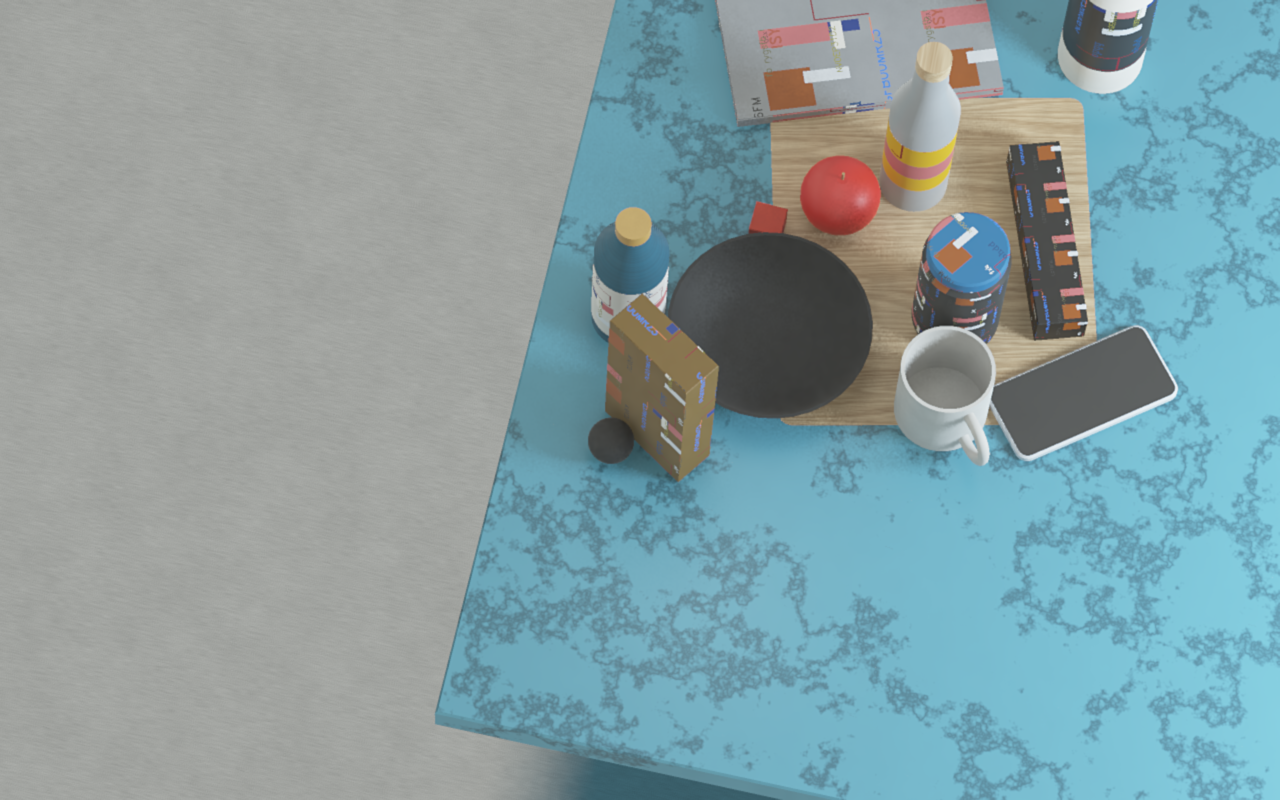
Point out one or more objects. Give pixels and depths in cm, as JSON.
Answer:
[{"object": "phone", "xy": [1081, 393], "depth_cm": 435.4}, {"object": "bottle", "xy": [628, 267], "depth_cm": 424.3}]

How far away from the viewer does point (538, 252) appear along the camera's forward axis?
5.188m

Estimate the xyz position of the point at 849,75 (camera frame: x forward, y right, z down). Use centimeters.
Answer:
(447.1, 18.6, -28.8)

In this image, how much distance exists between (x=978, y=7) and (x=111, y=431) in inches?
42.99

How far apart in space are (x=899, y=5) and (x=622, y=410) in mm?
479

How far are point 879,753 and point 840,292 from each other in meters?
0.417

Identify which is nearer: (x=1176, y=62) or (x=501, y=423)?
(x=1176, y=62)

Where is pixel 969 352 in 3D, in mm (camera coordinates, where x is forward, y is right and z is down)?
(4321, 282, -41)

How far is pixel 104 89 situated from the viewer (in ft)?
17.229

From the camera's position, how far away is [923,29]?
449.2 cm

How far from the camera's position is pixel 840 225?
14.361 ft

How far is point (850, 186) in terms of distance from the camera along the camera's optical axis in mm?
4368

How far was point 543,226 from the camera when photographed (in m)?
5.201

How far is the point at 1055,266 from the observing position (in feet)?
14.354

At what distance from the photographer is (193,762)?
495.0 centimetres

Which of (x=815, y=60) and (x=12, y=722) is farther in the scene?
(x=12, y=722)

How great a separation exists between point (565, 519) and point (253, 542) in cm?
81.4
